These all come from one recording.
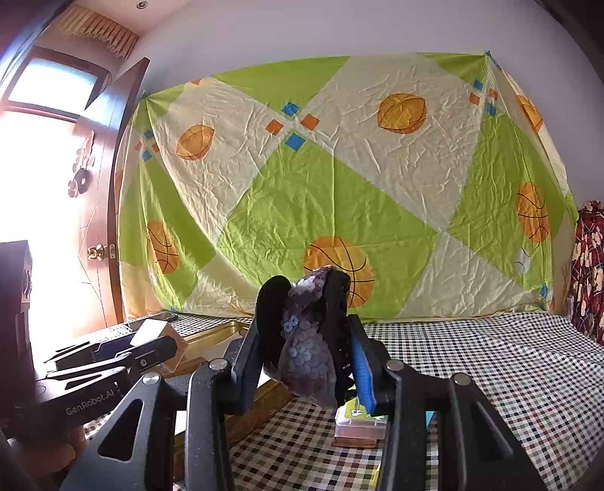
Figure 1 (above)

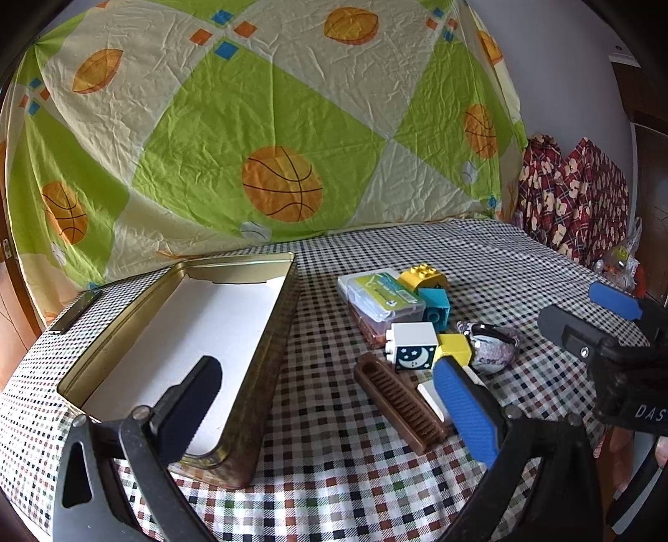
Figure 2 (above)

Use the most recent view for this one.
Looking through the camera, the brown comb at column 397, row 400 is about 16.6 centimeters away.
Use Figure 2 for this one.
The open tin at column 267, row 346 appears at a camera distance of 18.8 centimeters.
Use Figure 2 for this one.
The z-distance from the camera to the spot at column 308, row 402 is 18.4 centimeters.
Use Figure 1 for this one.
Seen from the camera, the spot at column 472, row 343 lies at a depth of 33.1 centimeters.
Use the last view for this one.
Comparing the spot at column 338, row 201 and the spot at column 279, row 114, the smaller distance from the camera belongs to the spot at column 279, row 114.
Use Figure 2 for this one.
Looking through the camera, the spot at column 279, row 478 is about 12.7 centimeters away.
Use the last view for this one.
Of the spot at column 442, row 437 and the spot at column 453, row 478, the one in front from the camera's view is the spot at column 453, row 478.
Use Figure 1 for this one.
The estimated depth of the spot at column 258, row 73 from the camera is 49.8 centimeters.
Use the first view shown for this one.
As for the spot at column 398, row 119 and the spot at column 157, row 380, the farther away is the spot at column 398, row 119.
